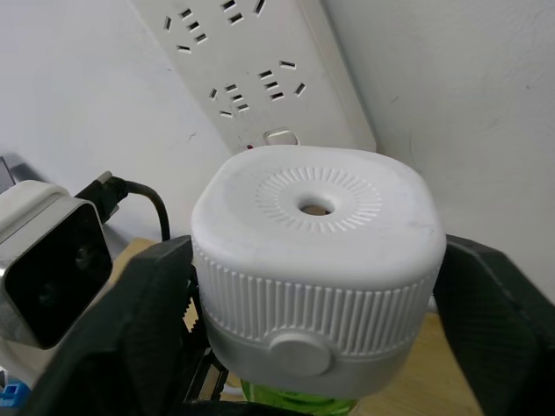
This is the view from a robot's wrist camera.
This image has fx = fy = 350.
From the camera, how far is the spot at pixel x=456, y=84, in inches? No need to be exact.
approximately 6 in
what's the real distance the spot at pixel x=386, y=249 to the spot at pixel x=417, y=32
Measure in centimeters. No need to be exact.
approximately 13 cm
